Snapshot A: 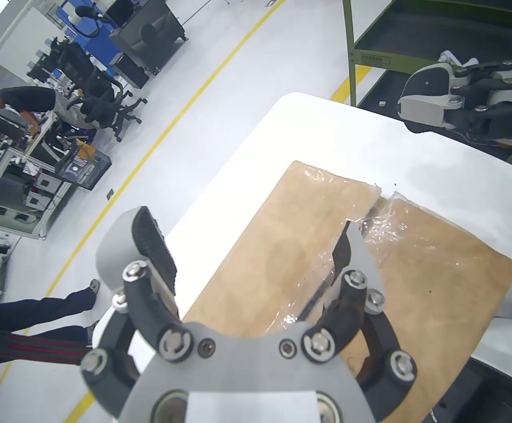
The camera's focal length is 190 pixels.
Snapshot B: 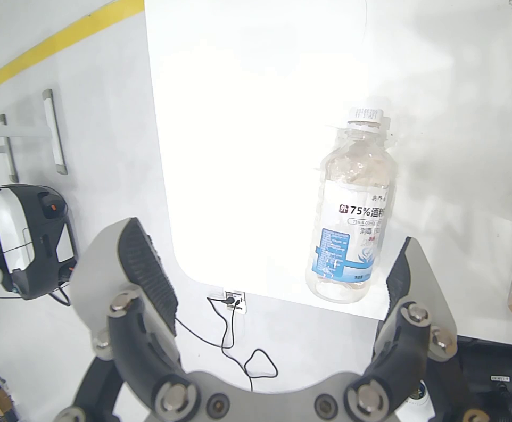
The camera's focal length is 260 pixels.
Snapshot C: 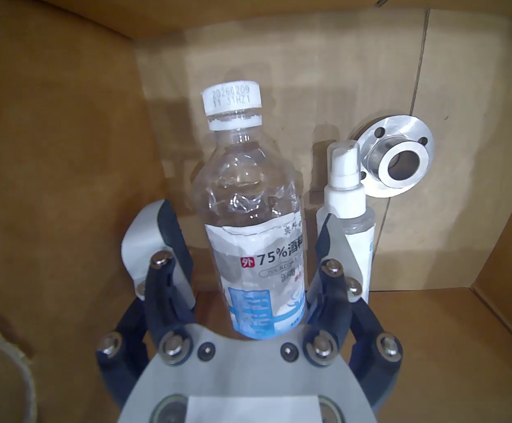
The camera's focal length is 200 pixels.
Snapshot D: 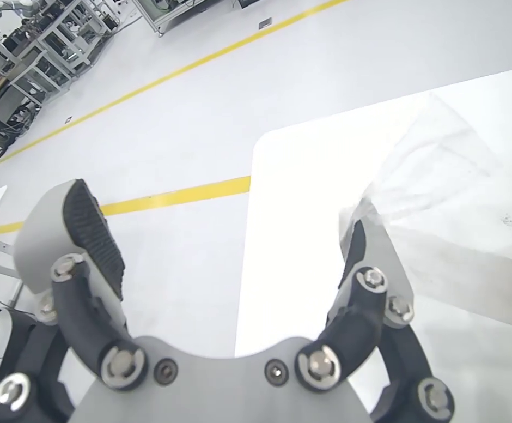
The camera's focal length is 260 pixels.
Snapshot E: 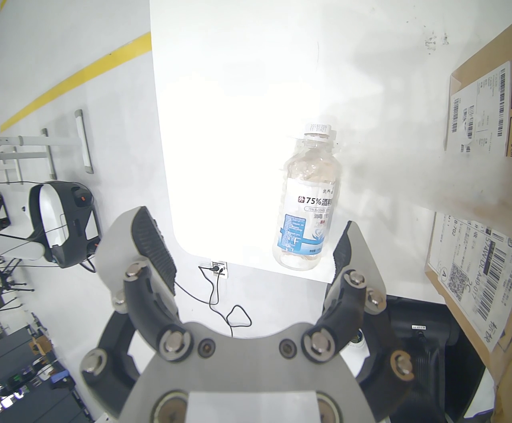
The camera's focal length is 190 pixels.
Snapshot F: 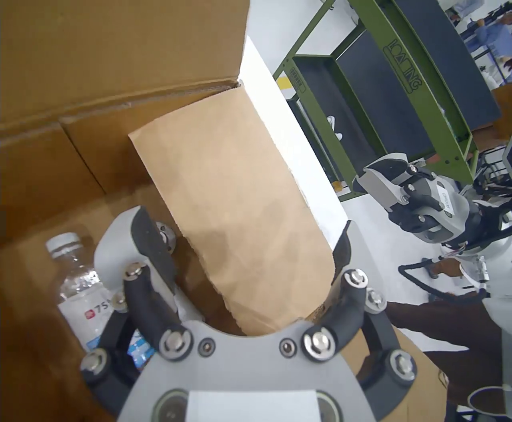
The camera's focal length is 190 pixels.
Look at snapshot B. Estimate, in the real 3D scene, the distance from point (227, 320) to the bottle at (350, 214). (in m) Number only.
1.12
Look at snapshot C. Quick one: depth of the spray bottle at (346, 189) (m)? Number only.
0.12
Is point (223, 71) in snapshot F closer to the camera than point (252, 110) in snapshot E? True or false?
True
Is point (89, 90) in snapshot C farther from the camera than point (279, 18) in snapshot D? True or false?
False
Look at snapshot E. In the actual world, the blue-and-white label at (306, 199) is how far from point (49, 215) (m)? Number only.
1.87
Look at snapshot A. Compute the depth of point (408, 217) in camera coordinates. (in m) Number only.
0.18
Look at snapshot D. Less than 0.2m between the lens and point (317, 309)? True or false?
False
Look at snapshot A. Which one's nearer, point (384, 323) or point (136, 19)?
point (384, 323)
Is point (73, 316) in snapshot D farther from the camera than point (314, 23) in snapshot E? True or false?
False
